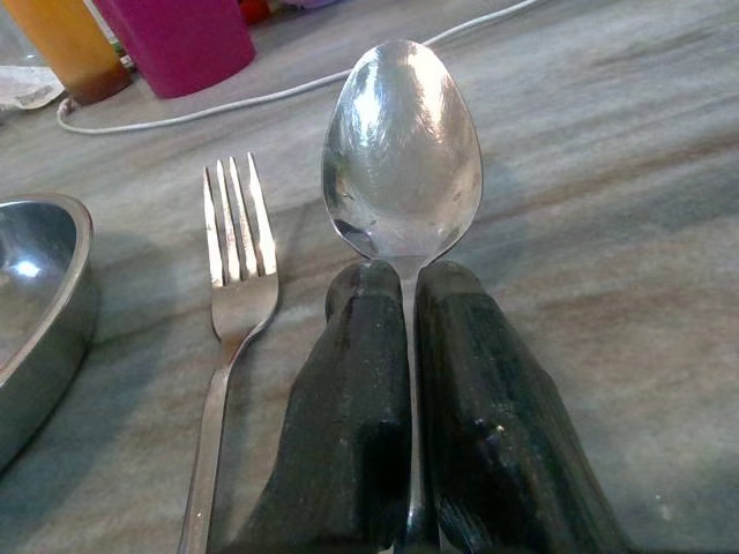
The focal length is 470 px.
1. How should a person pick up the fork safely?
Hold it by its handle, keeping clear of the pointed tines.
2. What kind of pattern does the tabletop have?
Grey and brown streaks
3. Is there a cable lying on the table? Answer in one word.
Yes
4. From the camera, how far is the fork at pixel 238,259? Round it.
The depth of the fork at pixel 238,259 is 15 cm.
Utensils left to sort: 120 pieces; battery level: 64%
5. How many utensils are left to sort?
There are 120 pieces left to sort.
